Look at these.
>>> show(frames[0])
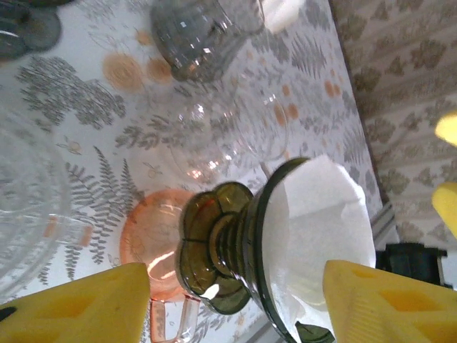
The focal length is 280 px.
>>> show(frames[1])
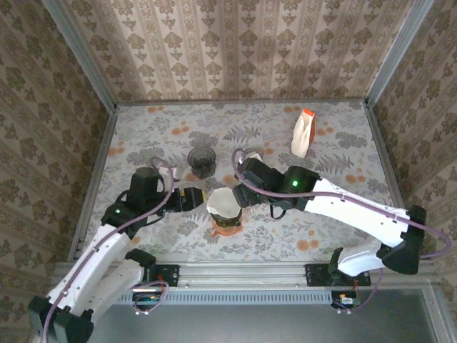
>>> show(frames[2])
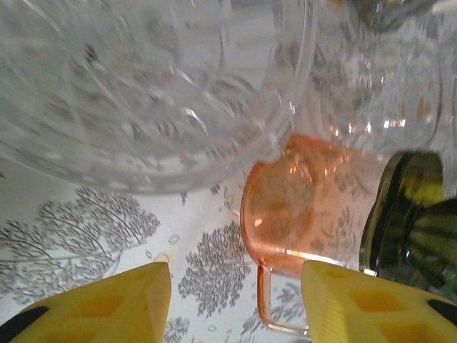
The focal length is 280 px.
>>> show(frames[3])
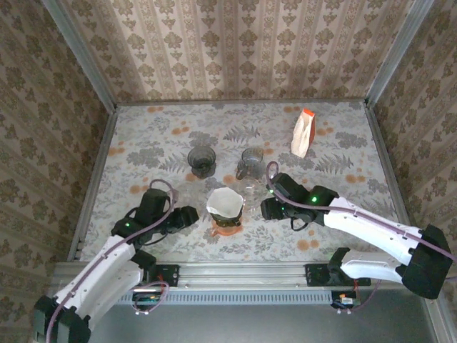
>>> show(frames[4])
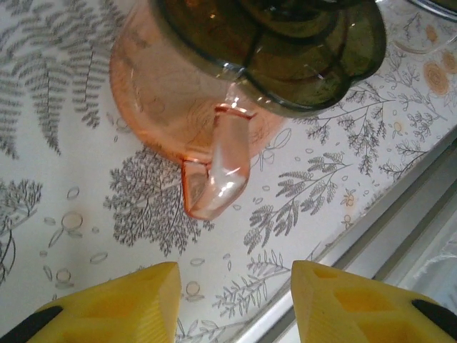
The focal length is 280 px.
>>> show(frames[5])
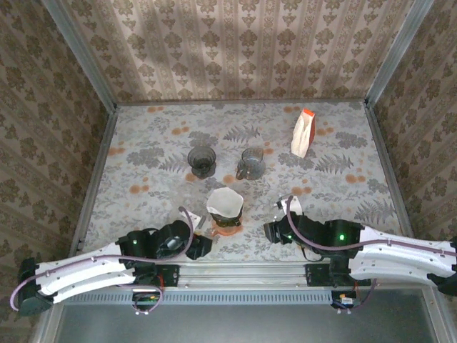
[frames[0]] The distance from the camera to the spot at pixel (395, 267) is 43.4 centimetres.
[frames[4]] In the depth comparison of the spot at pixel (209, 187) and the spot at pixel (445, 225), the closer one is the spot at pixel (209, 187).
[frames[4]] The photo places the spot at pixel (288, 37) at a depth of 9.1 centimetres.
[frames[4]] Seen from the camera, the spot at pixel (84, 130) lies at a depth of 14.8 centimetres.
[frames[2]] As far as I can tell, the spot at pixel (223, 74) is 17.2 centimetres from the camera.
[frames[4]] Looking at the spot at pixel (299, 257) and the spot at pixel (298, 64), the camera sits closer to the spot at pixel (298, 64).
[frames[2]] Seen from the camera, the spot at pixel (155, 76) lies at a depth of 14.4 centimetres.
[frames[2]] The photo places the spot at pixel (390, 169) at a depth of 13.0 centimetres.
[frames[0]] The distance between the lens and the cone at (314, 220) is 14.7 centimetres.
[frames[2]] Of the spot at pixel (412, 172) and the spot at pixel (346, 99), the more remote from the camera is the spot at pixel (346, 99).
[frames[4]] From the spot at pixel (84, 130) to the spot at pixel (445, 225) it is 30.0 centimetres.
